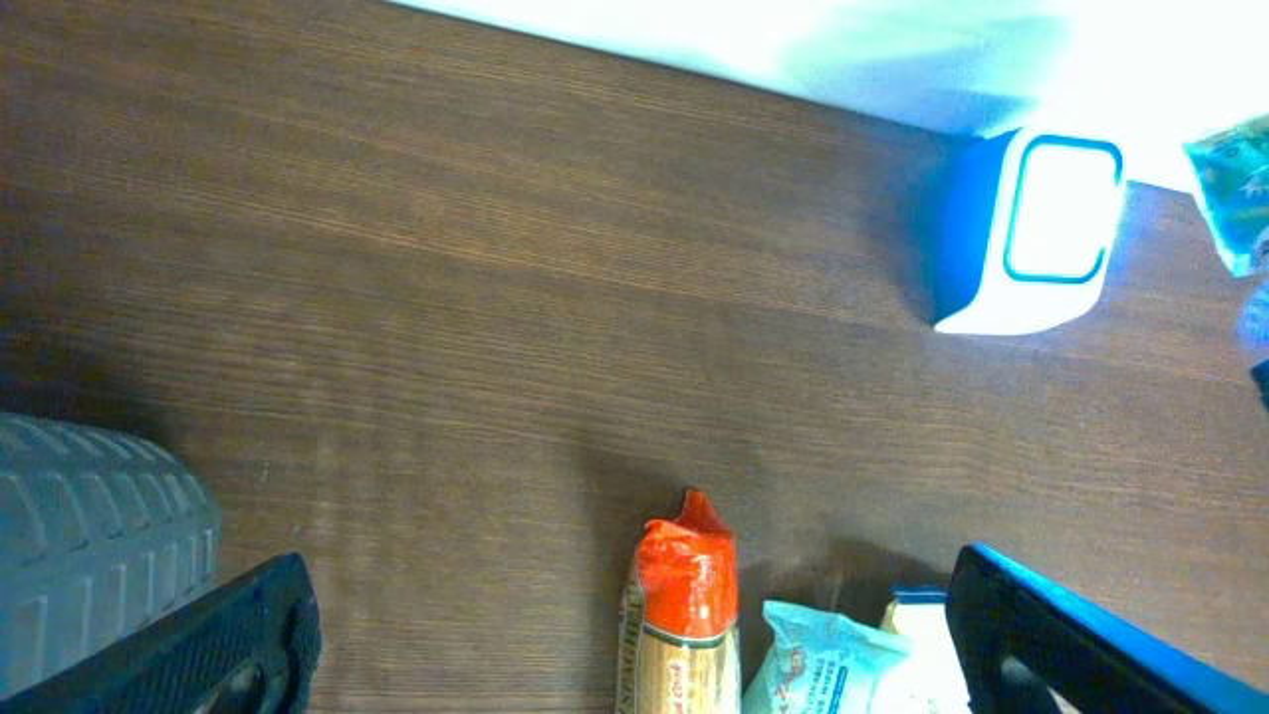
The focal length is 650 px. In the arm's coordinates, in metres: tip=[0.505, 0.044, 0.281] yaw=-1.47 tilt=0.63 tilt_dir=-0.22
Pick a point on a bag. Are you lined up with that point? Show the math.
Bag: pixel (681, 601)
Going straight down, the gripper lands at: (523, 481)
Gap right in the image ≈ 0.079 m
Gap up in the image ≈ -0.058 m
Image right, in the arm's axes = (cos(yaw), sin(yaw)) = (cos(-1.47), sin(-1.47)) = (0.101, -0.995)
Image up, in the arm's axes = (-sin(yaw), cos(yaw)) = (0.995, 0.101)
Move = gap right * image right + gap up * image up = 0.079 * (0.101, -0.995) + (-0.058) * (0.995, 0.101) = (-0.050, -0.084) m
Target = tip + move = (0.505, 0.044) + (-0.050, -0.084) = (0.455, -0.040) m
Distance to move = sqrt((-0.050)^2 + (-0.084)^2) = 0.098 m
Lined up (within 0.02 m)? 0.098 >= 0.02, so no
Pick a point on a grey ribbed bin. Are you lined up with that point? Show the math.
Grey ribbed bin: pixel (108, 512)
Going straight down, the gripper lands at: (523, 481)
Gap right in the image ≈ -0.155 m
Gap up in the image ≈ -0.005 m
Image right, in the arm's axes = (cos(yaw), sin(yaw)) = (cos(-1.47), sin(-1.47)) = (0.101, -0.995)
Image up, in the arm's axes = (-sin(yaw), cos(yaw)) = (0.995, 0.101)
Move = gap right * image right + gap up * image up = -0.155 * (0.101, -0.995) + (-0.005) * (0.995, 0.101) = (-0.021, 0.154) m
Target = tip + move = (0.505, 0.044) + (-0.021, 0.154) = (0.484, 0.198) m
Distance to move = sqrt((-0.021)^2 + 0.154^2) = 0.155 m
Lined up (within 0.02 m)? 0.155 >= 0.02, so no
